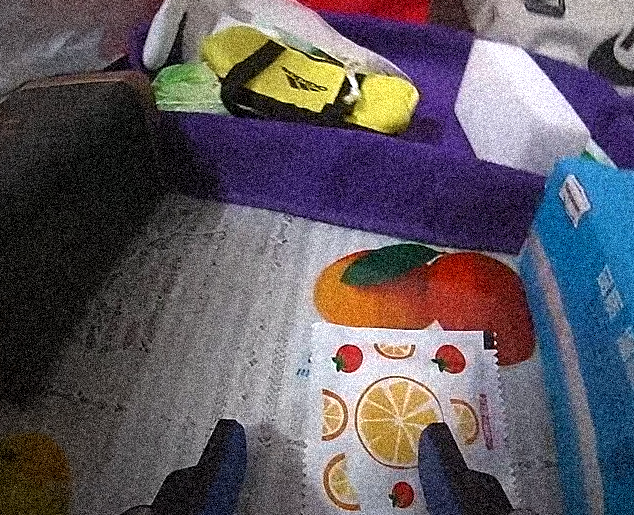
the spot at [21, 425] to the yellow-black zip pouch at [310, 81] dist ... 0.202 meters
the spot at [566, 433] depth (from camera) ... 0.110 meters
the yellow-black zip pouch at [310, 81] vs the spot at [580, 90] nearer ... the yellow-black zip pouch at [310, 81]
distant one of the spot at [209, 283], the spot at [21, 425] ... the spot at [209, 283]
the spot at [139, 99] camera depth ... 0.158 meters
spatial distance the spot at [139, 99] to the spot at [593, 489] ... 0.198 meters
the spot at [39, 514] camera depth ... 0.098 meters
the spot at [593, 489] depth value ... 0.086 meters
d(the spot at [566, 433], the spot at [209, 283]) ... 0.132 meters
